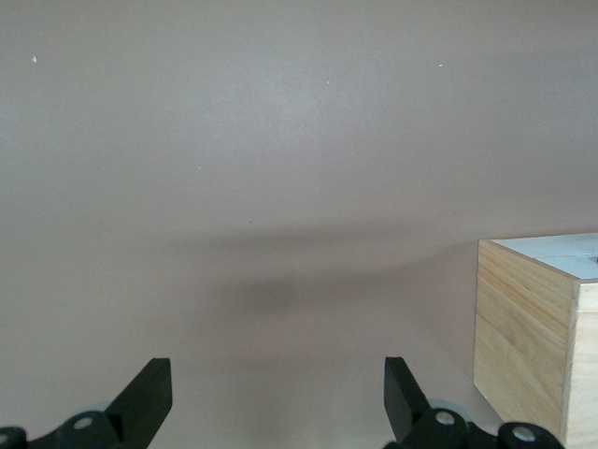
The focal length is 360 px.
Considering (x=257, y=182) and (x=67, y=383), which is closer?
(x=257, y=182)

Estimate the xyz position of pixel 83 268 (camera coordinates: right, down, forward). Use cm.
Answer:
(-33.5, 6.2, 55.2)

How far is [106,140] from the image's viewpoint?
515 mm

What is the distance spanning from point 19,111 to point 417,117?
56.4 cm

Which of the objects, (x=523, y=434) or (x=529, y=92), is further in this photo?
(x=529, y=92)

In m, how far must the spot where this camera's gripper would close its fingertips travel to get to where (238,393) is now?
0.497

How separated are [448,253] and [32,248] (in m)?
0.638

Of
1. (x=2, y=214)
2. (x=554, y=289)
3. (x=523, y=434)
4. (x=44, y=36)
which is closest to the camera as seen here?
(x=523, y=434)

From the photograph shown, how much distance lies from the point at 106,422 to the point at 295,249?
17.76 inches

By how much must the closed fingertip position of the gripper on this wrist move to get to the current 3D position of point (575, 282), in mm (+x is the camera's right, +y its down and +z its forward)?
(299, -6, 214)

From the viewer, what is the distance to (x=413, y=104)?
52.1cm

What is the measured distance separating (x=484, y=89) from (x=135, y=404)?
57.3 cm

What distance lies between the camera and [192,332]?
0.578 metres

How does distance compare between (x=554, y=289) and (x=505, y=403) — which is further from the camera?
(x=505, y=403)

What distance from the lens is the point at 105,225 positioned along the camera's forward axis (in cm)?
54.0

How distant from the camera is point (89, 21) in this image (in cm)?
48.4

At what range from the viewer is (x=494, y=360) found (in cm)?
54.0

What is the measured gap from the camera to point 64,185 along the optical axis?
1.725ft

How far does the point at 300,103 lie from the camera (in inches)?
20.26

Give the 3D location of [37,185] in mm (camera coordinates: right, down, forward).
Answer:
(-386, -63, 524)

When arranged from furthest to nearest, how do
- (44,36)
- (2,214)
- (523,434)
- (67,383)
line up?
(67,383)
(2,214)
(44,36)
(523,434)

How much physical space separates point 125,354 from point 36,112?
1.265ft

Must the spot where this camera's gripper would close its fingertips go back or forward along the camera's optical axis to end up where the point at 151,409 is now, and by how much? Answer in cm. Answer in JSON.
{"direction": "back", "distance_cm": 3.1}

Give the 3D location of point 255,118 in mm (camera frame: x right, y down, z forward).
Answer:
(-66, -157, 517)

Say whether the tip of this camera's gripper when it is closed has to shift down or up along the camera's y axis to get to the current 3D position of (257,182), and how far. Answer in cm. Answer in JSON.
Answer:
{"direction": "up", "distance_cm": 13.0}

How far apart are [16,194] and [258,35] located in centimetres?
41.9

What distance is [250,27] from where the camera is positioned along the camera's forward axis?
0.492 metres
